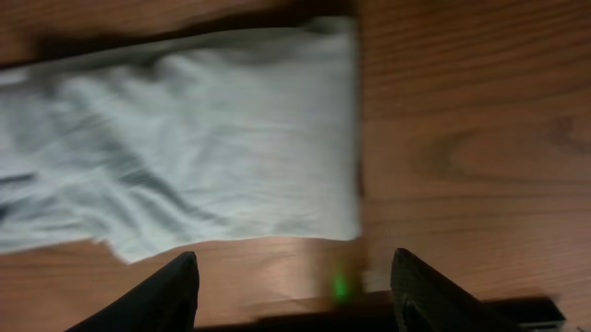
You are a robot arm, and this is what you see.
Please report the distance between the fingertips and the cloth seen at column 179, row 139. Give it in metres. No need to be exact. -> 0.13 m.
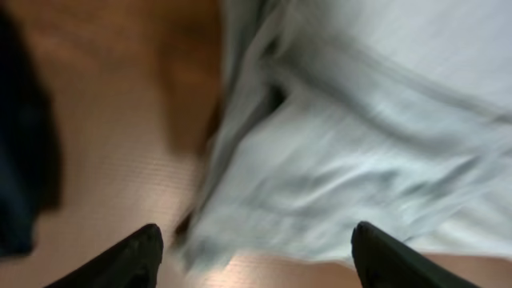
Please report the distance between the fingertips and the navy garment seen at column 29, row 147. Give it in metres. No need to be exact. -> 0.12 m.
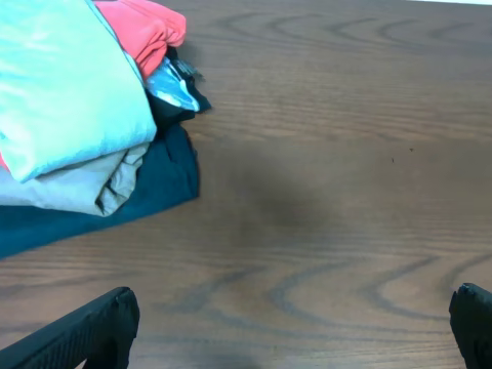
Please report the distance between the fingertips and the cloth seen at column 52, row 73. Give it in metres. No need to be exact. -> 0.35 m.
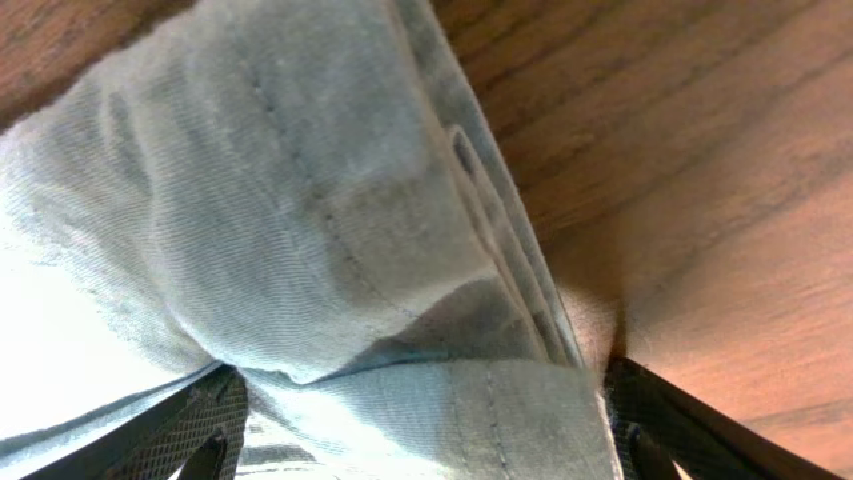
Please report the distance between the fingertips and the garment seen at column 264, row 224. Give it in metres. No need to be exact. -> 0.05 m.
